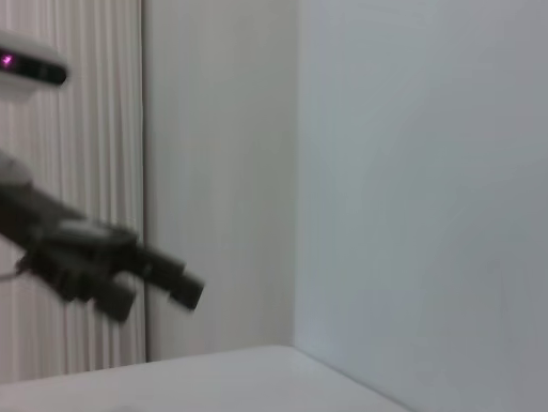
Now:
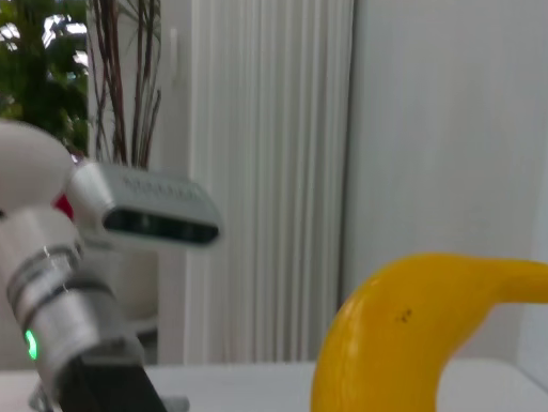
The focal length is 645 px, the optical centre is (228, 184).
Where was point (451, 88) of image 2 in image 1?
[230, 140]
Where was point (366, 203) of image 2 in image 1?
[166, 250]
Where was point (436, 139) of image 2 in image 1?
[221, 184]
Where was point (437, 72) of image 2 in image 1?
[218, 128]
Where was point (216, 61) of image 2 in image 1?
[16, 123]
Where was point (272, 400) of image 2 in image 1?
[99, 392]
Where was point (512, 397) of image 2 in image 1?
[290, 365]
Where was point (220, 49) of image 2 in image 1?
[20, 112]
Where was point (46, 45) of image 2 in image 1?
out of view
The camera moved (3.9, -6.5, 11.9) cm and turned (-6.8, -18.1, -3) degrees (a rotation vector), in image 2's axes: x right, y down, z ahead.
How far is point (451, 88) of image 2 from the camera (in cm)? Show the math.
Same point in image 1: (230, 140)
Lens distortion: small
With the camera's turn undone = (230, 140) rotated by (6.8, 18.1, 3) degrees = (448, 63)
Parallax in y = 63 − 88 = -25 px
Pixels from centre = 63 − 184 = -121 px
Depth = (focal length × move down − pixels from centre × move ahead) ÷ parallax = (645 × (-6.5) − (-121) × 11.9) ÷ (-25) = (-4192.5 − (-1439.9)) ÷ (-25) = -2752.6 ÷ (-25) = 110.1 cm
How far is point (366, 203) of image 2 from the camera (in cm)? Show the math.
Same point in image 1: (166, 250)
Lens distortion: small
With the camera's turn undone = (166, 250) rotated by (6.8, 18.1, 3) degrees = (371, 175)
Parallax in y = 175 − 203 = -28 px
Pixels from centre = 175 − 184 = -9 px
Depth = (focal length × move down − pixels from centre × move ahead) ÷ parallax = (645 × (-6.5) − (-9) × 11.9) ÷ (-28) = (-4192.5 − (-107.1)) ÷ (-28) = -4085.4 ÷ (-28) = 145.9 cm
